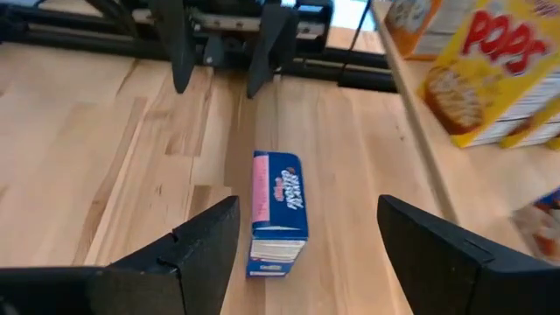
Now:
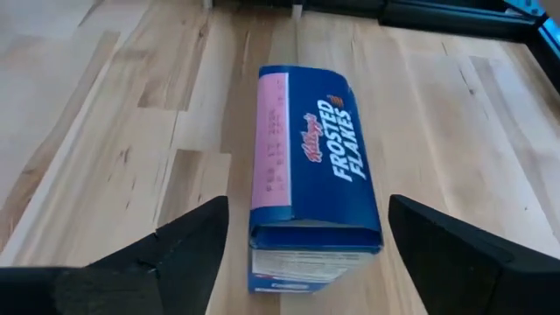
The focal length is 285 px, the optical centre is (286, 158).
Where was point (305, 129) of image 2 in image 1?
[276, 185]
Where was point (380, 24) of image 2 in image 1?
[338, 85]
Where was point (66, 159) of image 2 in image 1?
[119, 193]
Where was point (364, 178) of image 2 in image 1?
[302, 207]
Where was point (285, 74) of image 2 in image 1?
[266, 156]
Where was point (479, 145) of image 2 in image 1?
[403, 178]
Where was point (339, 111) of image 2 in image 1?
[293, 175]
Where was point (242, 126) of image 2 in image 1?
[238, 167]
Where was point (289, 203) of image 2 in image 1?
[268, 219]
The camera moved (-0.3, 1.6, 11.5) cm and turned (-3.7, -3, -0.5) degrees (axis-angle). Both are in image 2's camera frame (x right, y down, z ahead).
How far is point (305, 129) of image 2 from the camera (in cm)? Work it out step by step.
Match in image 1: (276, 185)
Lens distortion: small
Corrected for the turn = (276, 185) rotated by (3.7, 3, 0.5) degrees = (291, 166)
Parallax in y = 166 − 129 = 37 px
Pixels from centre = 166 − 158 = 8 px
Depth = (focal length × move down − pixels from centre × move ahead) / parallax = (285 × 1.6 − 8 × 11.5) / 37 = (456 − 92) / 37 = 364 / 37 = 9.8 cm
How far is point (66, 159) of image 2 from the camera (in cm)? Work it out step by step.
Match in image 1: (119, 193)
Lens distortion: small
Corrected for the turn = (119, 193) rotated by (3.7, 3, 0.5) degrees = (139, 172)
Parallax in x = 139 − 66 = 73 px
Pixels from centre = 139 − 286 = -147 px
Depth = (focal length × move right − pixels from centre × move ahead) / parallax = (285 × (-0.3) − (-147) × 11.5) / 73 = (-85.5 − (-1690.5)) / 73 = 1605 / 73 = 22.0 cm
